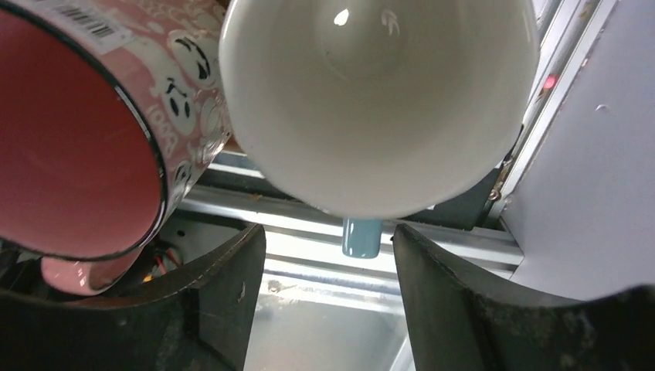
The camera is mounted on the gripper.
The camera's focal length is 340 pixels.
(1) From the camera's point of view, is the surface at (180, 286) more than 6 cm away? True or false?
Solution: true
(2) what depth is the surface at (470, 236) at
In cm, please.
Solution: 27.3
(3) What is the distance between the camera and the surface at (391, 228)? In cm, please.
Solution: 26.4
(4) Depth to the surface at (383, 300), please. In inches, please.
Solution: 11.8
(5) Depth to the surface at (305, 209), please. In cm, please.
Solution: 26.2
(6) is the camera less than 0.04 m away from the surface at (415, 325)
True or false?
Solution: false
